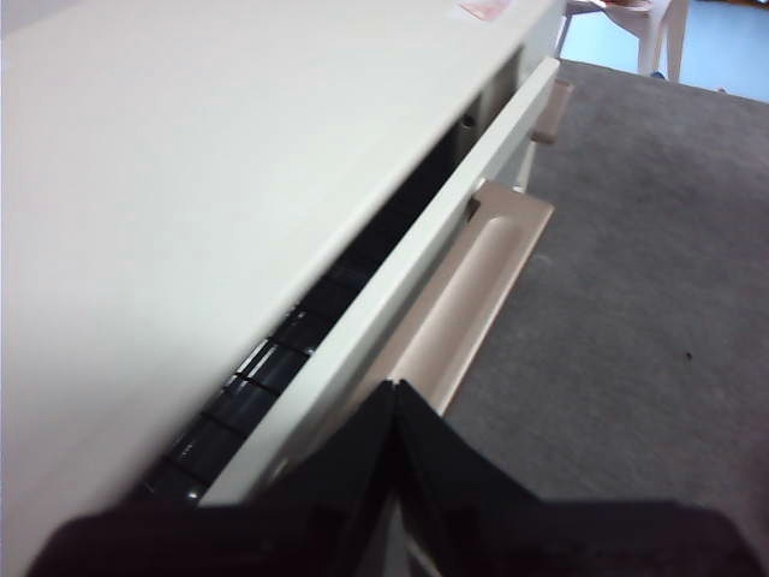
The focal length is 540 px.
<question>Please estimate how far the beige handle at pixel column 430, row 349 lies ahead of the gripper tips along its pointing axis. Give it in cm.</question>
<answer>2.5 cm</answer>
